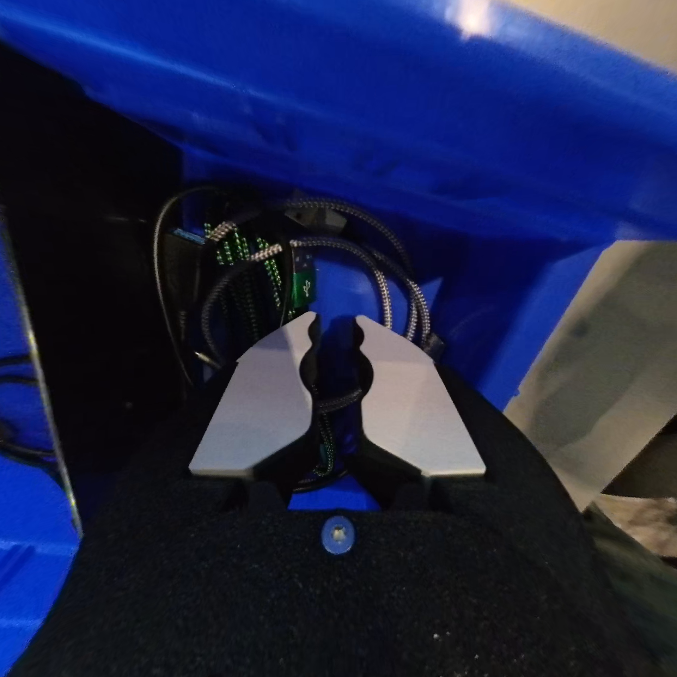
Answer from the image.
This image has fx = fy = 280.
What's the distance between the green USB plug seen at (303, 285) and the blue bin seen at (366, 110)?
8.5 centimeters.
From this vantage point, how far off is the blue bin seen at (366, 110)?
4.8 centimeters.
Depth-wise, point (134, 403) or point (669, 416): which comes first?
Point (134, 403).
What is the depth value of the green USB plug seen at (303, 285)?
12.9 centimeters.
